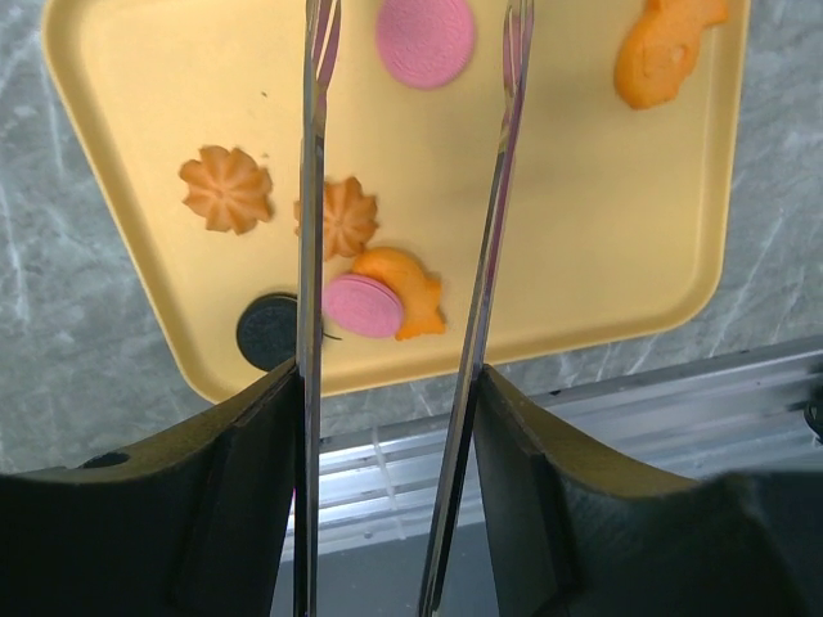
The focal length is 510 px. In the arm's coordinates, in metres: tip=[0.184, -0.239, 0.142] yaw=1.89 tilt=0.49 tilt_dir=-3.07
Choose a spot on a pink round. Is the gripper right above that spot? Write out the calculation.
Pink round: pixel (363, 306)
Going straight down, the gripper lands at: (370, 254)
Gap right in the picture ≈ -0.004 m
Gap up in the picture ≈ -0.026 m
Picture right, in the arm's axes = (cos(yaw), sin(yaw)) = (cos(1.89), sin(1.89)) = (-0.314, 0.949)
Picture up, in the arm's axes = (-sin(yaw), cos(yaw)) = (-0.949, -0.314)
Move = gap right · picture right + gap up · picture up = -0.004 · (-0.314, 0.949) + (-0.026) · (-0.949, -0.314) = (0.026, 0.004) m
Target = tip + move = (0.184, -0.239) + (0.026, 0.004) = (0.210, -0.235) m
Distance to move = √(0.026² + 0.004²) = 0.026 m
Lined up (within 0.02 m)? 0.026 ≥ 0.02, so no
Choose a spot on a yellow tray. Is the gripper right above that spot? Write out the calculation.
Yellow tray: pixel (578, 232)
Going straight down, the gripper lands at: (370, 254)
Gap right in the picture ≈ 0.113 m
Gap up in the picture ≈ 0.008 m
Picture right, in the arm's axes = (cos(yaw), sin(yaw)) = (cos(1.89), sin(1.89)) = (-0.314, 0.949)
Picture up, in the arm's axes = (-sin(yaw), cos(yaw)) = (-0.949, -0.314)
Move = gap right · picture right + gap up · picture up = 0.113 · (-0.314, 0.949) + 0.008 · (-0.949, -0.314) = (-0.043, 0.105) m
Target = tip + move = (0.184, -0.239) + (-0.043, 0.105) = (0.141, -0.134) m
Distance to move = √((-0.043)² + 0.105²) = 0.113 m
Lined up (within 0.02 m)? 0.113 ≥ 0.02, so no
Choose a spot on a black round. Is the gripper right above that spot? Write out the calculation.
Black round: pixel (264, 330)
Going straight down, the gripper lands at: (370, 254)
Gap right in the picture ≈ -0.058 m
Gap up in the picture ≈ -0.042 m
Picture right, in the arm's axes = (cos(yaw), sin(yaw)) = (cos(1.89), sin(1.89)) = (-0.314, 0.949)
Picture up, in the arm's axes = (-sin(yaw), cos(yaw)) = (-0.949, -0.314)
Move = gap right · picture right + gap up · picture up = -0.058 · (-0.314, 0.949) + (-0.042) · (-0.949, -0.314) = (0.058, -0.042) m
Target = tip + move = (0.184, -0.239) + (0.058, -0.042) = (0.242, -0.281) m
Distance to move = √(0.058² + (-0.042)²) = 0.072 m
Lined up (within 0.02 m)? 0.072 ≥ 0.02, so no
